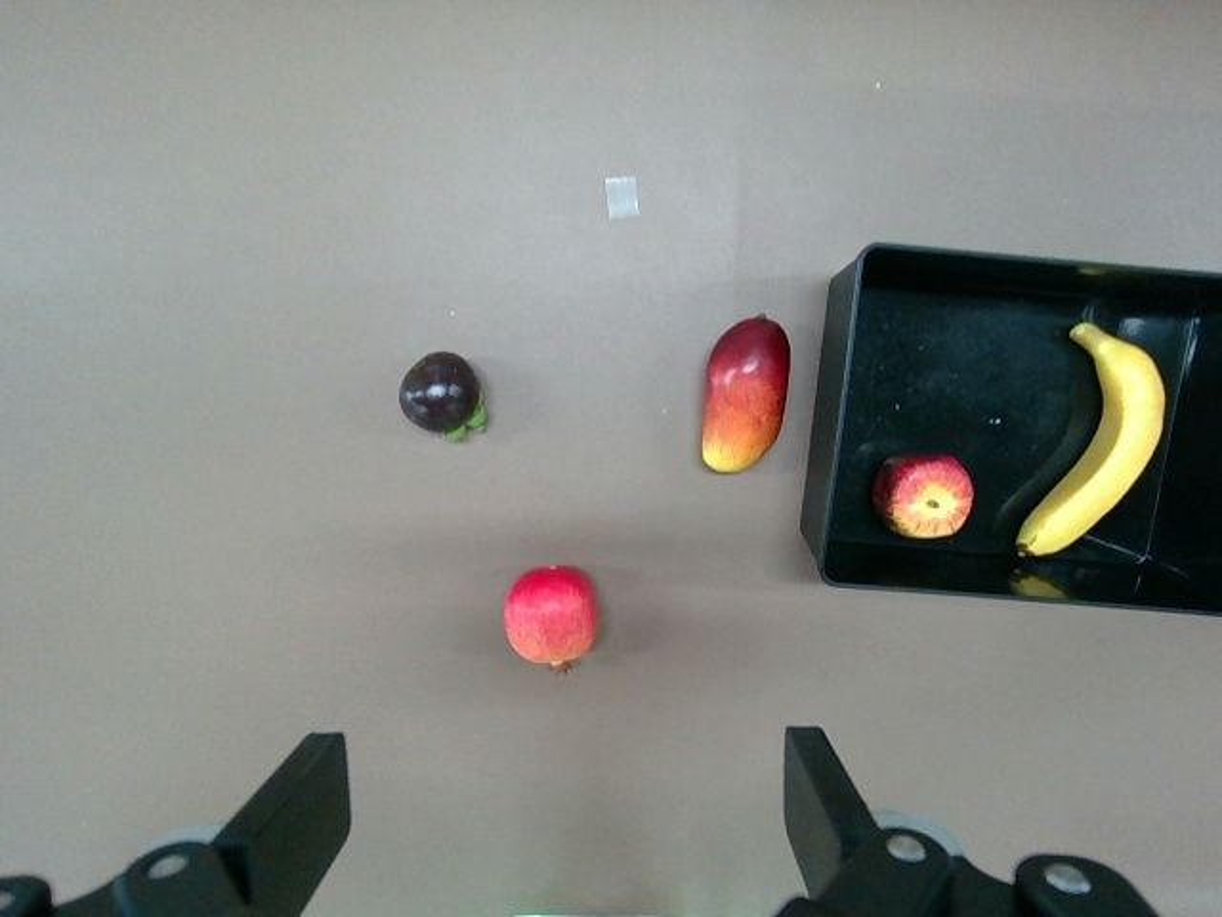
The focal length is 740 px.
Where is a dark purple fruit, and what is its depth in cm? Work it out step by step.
Pixel: (440, 392)
Opposite edges: (400, 395), (482, 395)
Size in pixels = 482 - 400 = 82 px
True size ≈ 6.1 cm
Distance from the camera = focal length × true size / size in pixels = 740 × 6.1 / 82 = 55.0 cm
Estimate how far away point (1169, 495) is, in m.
0.614
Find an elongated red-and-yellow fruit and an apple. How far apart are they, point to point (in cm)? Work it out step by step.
Elongated red-and-yellow fruit: pixel (749, 362), depth ≈ 54.8 cm
Apple: pixel (923, 495), depth ≈ 55.5 cm
Gap in the image plane ≈ 16.6 cm
Depth gap = 55.5 - 54.8 = 0.7 cm
Distance = √(gap in the image plane² + depth gap²) = √(16.6² + 0.7²) = 16.6 cm
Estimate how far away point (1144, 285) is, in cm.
53.8
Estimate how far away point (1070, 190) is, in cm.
58.3
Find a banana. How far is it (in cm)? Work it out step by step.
Pixel: (1117, 453)
Opposite edges: (1074, 541), (1125, 343)
Size in pixels = √((1125 - 1074)² + (541 - 343)²) = 204 px
True size ≈ 15.9 cm
Distance from the camera = focal length × true size / size in pixels = 740 × 15.9 / 204 = 57.7 cm
